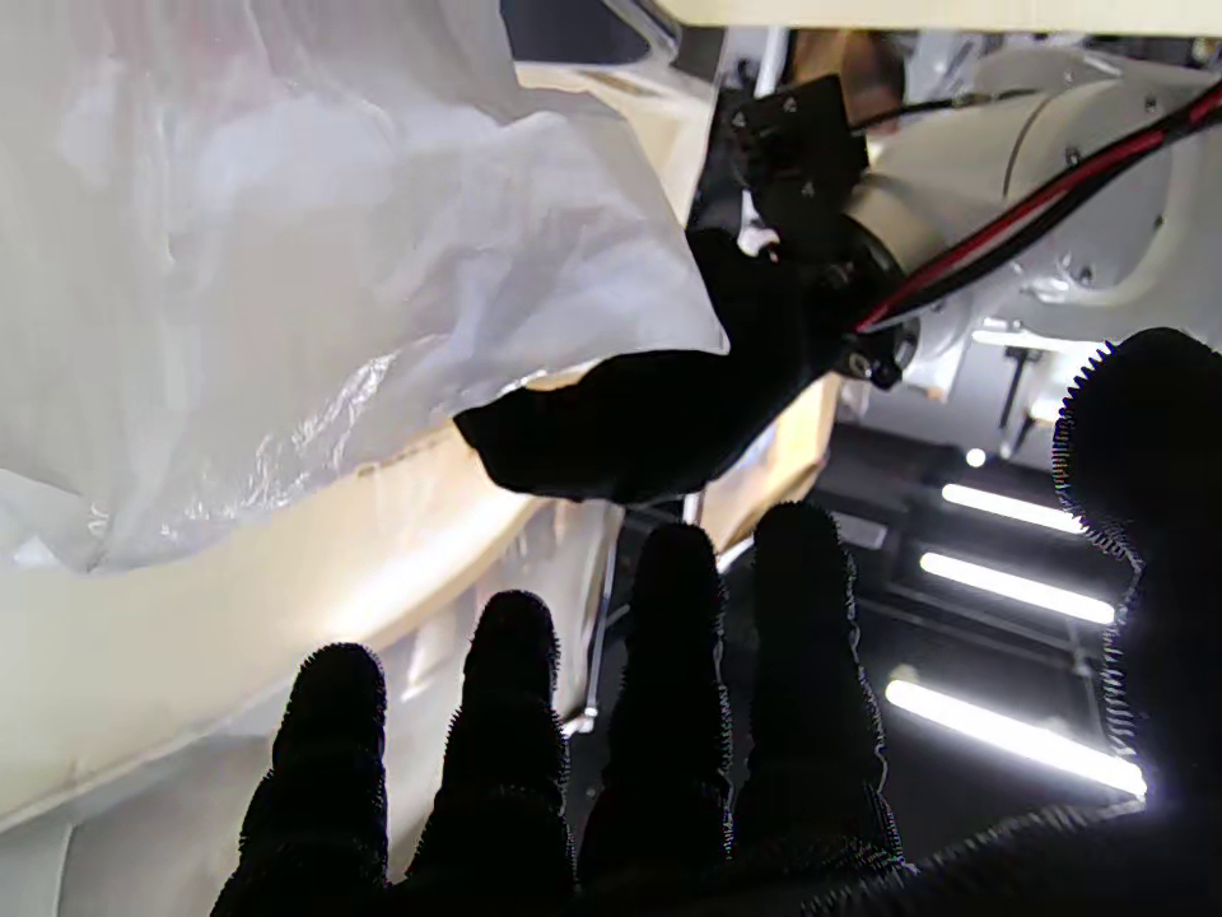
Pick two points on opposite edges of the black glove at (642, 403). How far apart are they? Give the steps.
Physical size ~ 10.9 cm
Opposite edges: (528, 492), (797, 283)
Size in pixels = sqrt((797 - 528)**2 + (492 - 283)**2) = 341 px
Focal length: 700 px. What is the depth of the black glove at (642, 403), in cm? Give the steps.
Distance = focal length * physical size / size in pixels = 700 * 10.9 / 341 = 22.4 cm
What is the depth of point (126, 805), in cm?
46.1
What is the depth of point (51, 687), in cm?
38.5
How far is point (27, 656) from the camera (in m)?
0.37
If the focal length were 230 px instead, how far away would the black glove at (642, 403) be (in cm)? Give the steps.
Distance = focal length * physical size / size in pixels = 230 * 10.9 / 341 = 7.4 cm
